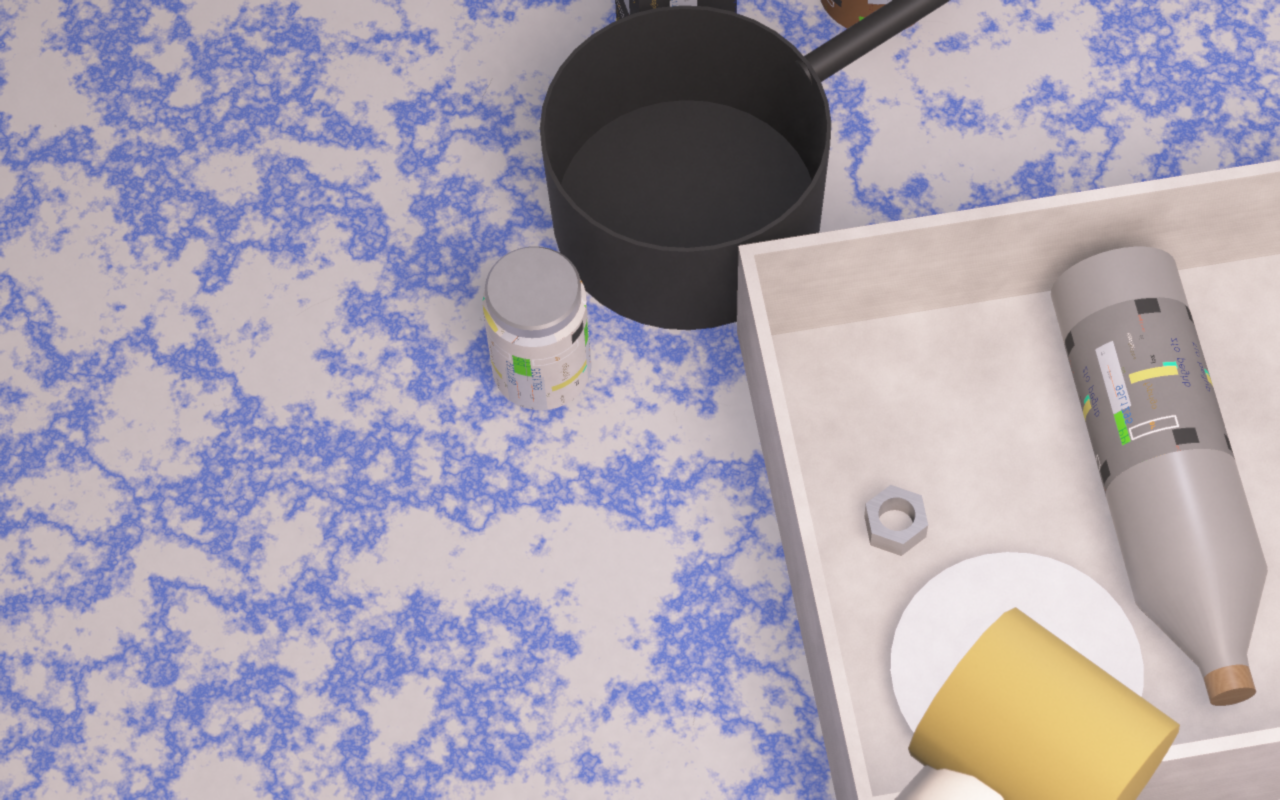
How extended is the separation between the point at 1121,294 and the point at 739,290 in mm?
257

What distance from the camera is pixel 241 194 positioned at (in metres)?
1.984

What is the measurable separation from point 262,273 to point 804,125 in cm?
40.2

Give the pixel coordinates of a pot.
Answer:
(691,152)

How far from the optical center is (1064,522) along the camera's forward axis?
184.7 centimetres

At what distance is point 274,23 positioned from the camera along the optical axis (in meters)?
2.053

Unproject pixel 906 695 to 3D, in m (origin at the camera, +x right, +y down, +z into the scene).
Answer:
(0.174, 0.192, 1.776)

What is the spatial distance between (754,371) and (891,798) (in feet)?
1.113

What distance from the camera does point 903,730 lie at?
1782 millimetres

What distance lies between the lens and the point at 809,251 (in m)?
1.821

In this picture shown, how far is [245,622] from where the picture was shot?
1.830 meters

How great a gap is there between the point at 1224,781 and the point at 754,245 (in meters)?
0.461

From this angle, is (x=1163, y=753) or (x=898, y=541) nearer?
(x=1163, y=753)

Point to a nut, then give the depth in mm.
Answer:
(898,503), 1844 mm

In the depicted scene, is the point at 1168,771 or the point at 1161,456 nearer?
the point at 1168,771

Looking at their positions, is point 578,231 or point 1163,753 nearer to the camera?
point 1163,753

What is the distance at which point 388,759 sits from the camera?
5.851ft

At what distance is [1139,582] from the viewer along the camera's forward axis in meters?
1.764

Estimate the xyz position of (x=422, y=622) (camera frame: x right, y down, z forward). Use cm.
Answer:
(-14.6, 14.9, 182.7)
